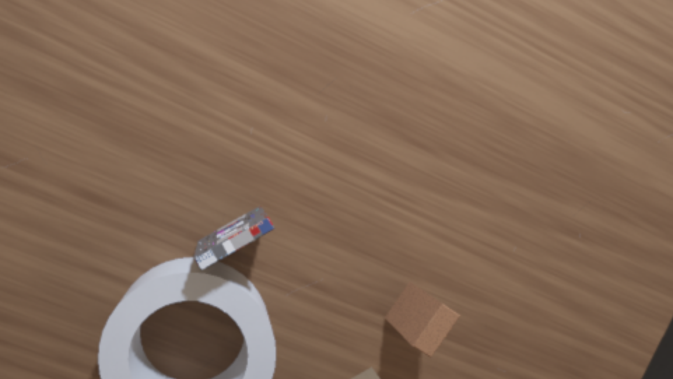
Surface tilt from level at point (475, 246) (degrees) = 0
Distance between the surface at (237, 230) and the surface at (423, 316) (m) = 0.138
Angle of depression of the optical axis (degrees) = 77
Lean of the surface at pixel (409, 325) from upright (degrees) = 0
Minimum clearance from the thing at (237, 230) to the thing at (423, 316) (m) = 0.119
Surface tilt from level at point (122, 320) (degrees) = 0
